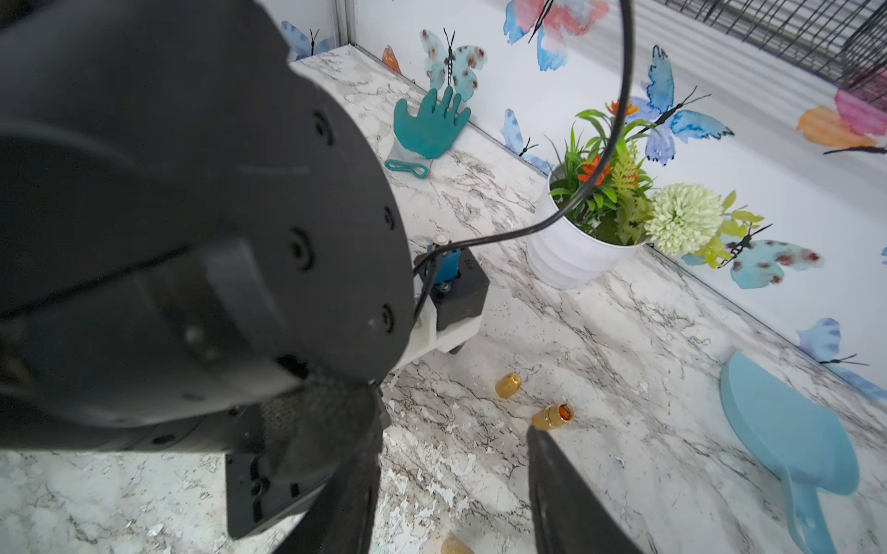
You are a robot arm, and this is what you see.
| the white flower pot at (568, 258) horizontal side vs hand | right |
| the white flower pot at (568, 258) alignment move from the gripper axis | right by 136 millimeters and down by 54 millimeters |
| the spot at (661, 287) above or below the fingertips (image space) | above |
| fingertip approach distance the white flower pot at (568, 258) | 261 millimeters |
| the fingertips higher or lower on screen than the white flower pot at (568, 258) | lower |
